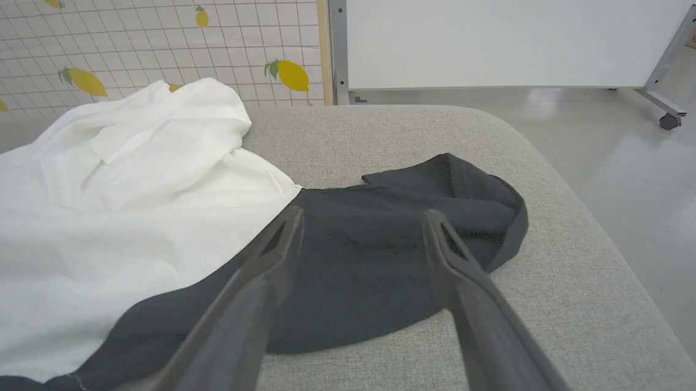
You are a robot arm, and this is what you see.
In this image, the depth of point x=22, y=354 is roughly 15.9cm.
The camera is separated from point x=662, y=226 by 67.5cm.
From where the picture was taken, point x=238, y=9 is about 67.7cm away.
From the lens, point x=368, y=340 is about 18.6cm away.
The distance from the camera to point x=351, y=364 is 17.7cm.
